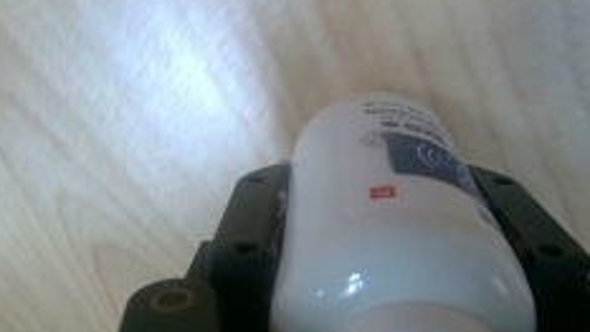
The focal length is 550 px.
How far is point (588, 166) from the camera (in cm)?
11.9
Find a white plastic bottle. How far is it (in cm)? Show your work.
Pixel: (403, 310)
Opposite edges: (277, 292), (527, 292)
Span in pixels = 527 − 277 = 250 px
Physical span ≈ 3.1 cm
Distance from the camera = focal length × physical span ÷ span in pixels = 550 × 3.1 ÷ 250 = 6.8 cm
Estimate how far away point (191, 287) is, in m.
0.075
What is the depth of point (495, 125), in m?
0.116
